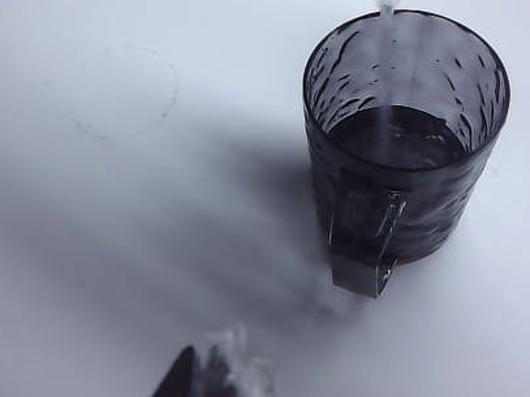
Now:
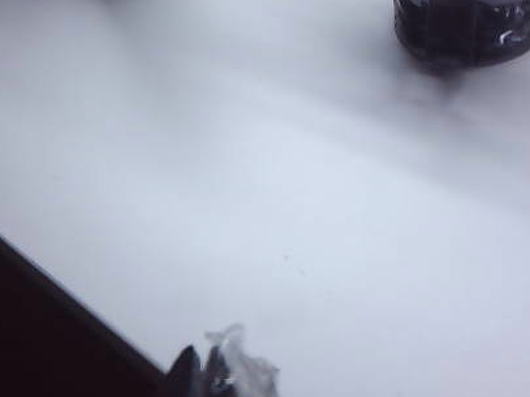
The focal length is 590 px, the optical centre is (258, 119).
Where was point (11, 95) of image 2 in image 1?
out of view
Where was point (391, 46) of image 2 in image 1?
[309, 225]
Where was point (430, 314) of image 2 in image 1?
out of view
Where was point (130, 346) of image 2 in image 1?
out of view
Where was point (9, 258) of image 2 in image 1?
out of view
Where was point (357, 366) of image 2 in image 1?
out of view
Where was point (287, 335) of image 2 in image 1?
out of view
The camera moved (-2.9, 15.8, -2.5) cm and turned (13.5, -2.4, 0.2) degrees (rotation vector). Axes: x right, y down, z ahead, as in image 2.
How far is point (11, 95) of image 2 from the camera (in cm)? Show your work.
Match in image 1: out of view, so can't triangulate
Estimated depth: about 31.4 cm
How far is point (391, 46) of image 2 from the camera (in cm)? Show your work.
Match in image 1: (309, 225)
Lens distortion: small
Without the rotation = (309, 225) rotated by (-13.5, 2.4, -0.2) degrees = (340, 378)
Disparity in y = 378 - 46 = 332 px
Pixels from centre = 378 - 119 = 259 px
Depth = (focal length * move down - pixels from centre * move ahead) / disparity = (590 * 15.8 - 259 * (-2.5)) / 332 = (9322 - (-647.5)) / 332 = 9969.5 / 332 = 30.0 cm
